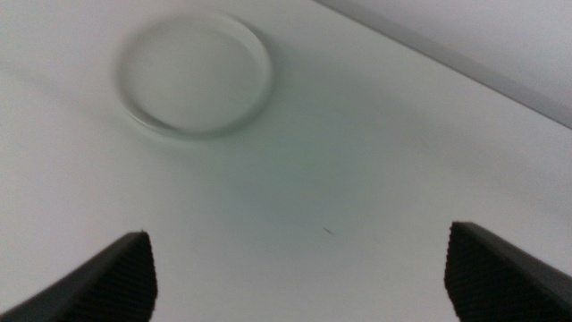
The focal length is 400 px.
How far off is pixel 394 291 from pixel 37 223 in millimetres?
369

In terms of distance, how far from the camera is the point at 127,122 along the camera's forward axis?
44.8 centimetres

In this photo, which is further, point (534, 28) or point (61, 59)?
point (534, 28)

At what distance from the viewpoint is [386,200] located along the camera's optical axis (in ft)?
1.557

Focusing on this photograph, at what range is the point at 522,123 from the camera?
1.800 feet

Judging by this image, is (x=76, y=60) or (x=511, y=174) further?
(x=511, y=174)

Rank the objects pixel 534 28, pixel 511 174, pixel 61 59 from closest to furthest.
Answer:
pixel 61 59, pixel 511 174, pixel 534 28

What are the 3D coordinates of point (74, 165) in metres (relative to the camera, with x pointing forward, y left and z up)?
(0.422, 0.220, -0.006)

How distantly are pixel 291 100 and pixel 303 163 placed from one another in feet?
0.270

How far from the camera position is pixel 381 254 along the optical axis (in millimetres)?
449

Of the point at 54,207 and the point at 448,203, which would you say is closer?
the point at 54,207

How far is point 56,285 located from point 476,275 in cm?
9.8

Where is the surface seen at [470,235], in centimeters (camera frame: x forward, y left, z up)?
(10.4, -4.7, -1.9)

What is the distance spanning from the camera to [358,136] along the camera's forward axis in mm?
498

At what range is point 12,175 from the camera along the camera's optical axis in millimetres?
407

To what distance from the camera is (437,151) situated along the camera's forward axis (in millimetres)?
510

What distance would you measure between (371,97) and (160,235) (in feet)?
0.998

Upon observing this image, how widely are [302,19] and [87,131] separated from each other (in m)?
0.302

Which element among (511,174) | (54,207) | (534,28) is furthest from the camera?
(534,28)

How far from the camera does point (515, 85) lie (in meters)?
0.608

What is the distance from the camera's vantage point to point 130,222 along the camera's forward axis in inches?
16.24

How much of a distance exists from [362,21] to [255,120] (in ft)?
0.872

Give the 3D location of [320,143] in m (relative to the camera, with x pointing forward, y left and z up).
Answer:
(0.485, -0.041, 0.020)
